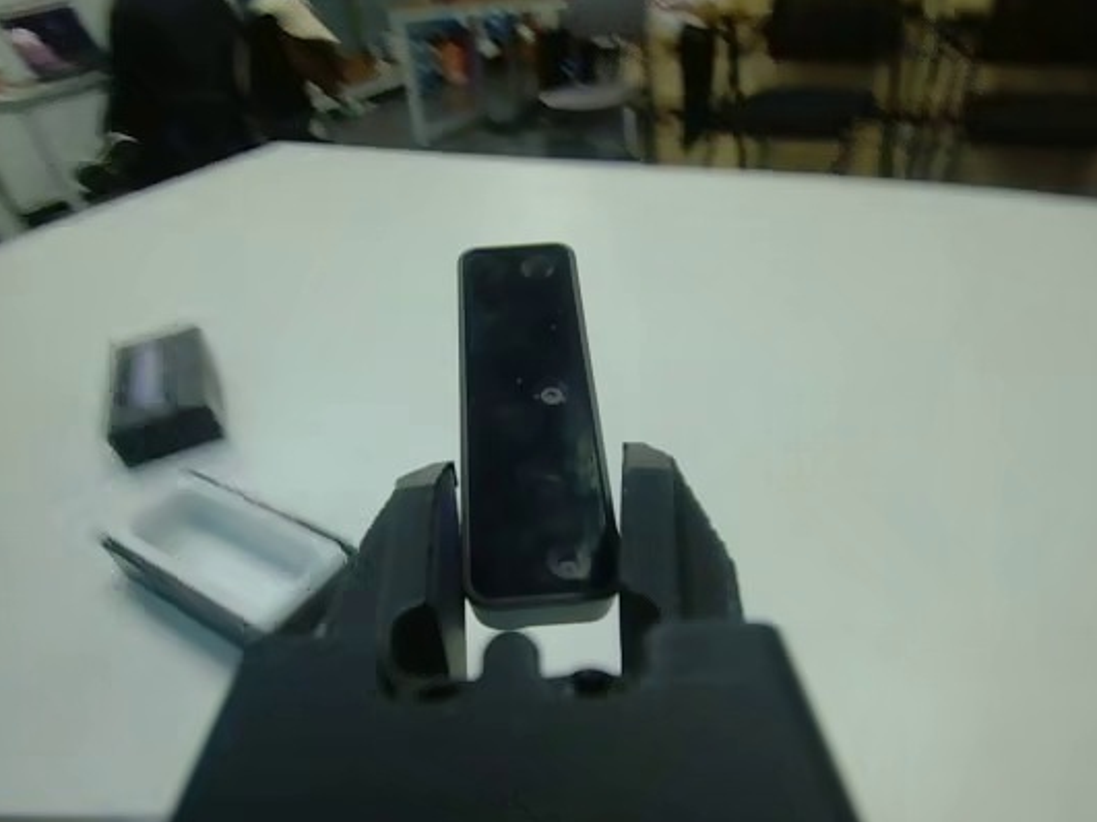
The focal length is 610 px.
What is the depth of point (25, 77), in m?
2.119
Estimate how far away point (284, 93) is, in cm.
209.1
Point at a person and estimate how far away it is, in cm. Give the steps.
Location: (166, 56)
Opposite edges: (110, 78), (242, 67)
Span in pixels = sqrt((242 - 110)^2 + (78 - 67)^2) = 132 px
Physical span: about 39.8 cm
Distance from the camera = focal length * physical span / span in pixels = 610 * 39.8 / 132 = 183.9 cm
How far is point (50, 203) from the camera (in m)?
2.927
